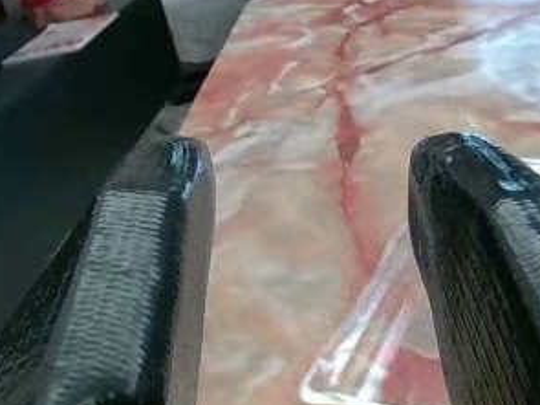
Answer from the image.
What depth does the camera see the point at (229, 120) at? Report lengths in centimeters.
63.2cm

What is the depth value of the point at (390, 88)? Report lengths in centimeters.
60.0cm

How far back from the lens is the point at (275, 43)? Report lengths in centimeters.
78.9cm

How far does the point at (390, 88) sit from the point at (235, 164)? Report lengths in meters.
0.147m

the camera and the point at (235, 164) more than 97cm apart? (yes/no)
No

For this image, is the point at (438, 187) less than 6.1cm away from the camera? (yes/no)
No

